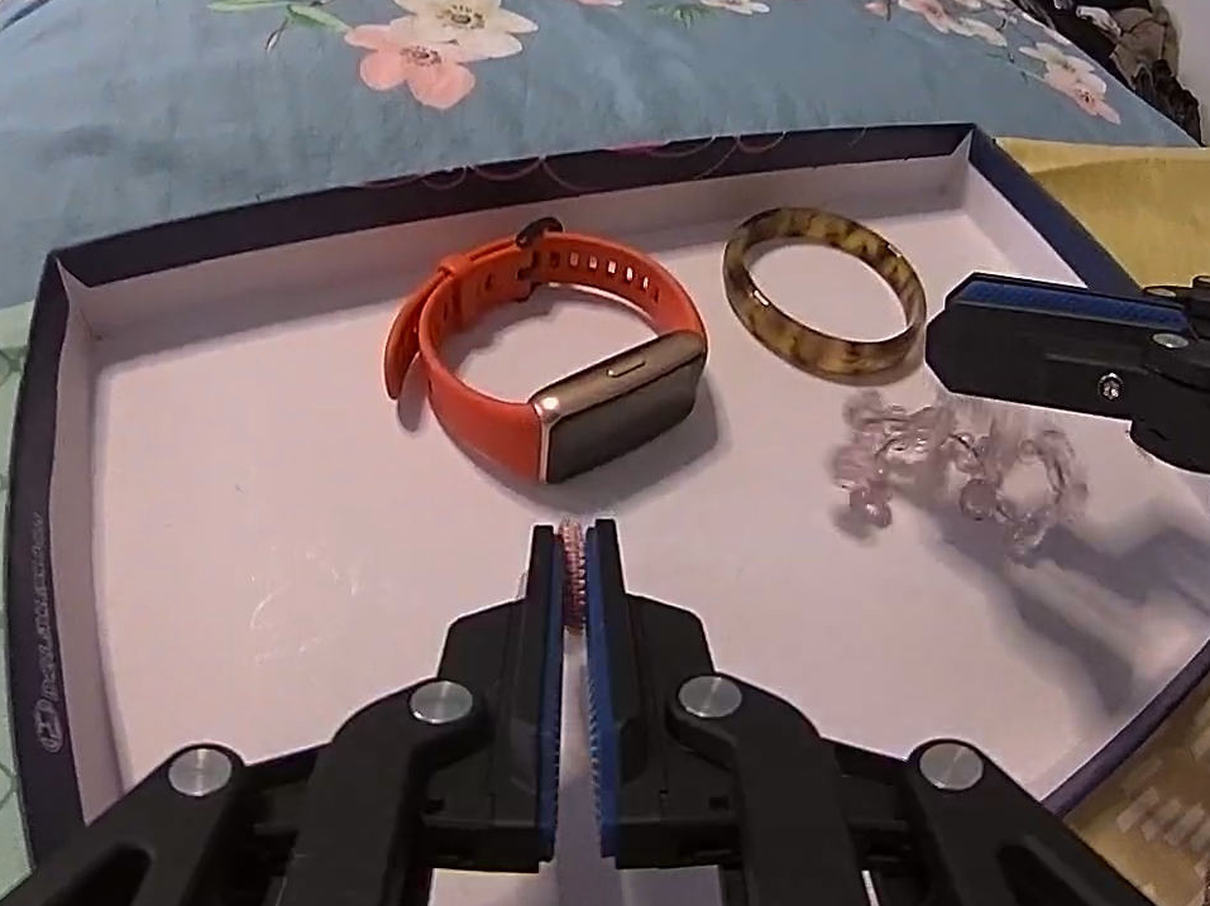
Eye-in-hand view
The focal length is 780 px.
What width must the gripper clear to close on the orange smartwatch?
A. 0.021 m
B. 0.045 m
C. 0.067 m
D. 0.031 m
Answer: C. 0.067 m
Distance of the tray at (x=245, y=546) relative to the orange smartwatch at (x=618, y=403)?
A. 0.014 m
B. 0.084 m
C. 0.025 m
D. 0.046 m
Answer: B. 0.084 m
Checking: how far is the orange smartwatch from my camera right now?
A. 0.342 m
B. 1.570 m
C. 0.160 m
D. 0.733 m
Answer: C. 0.160 m
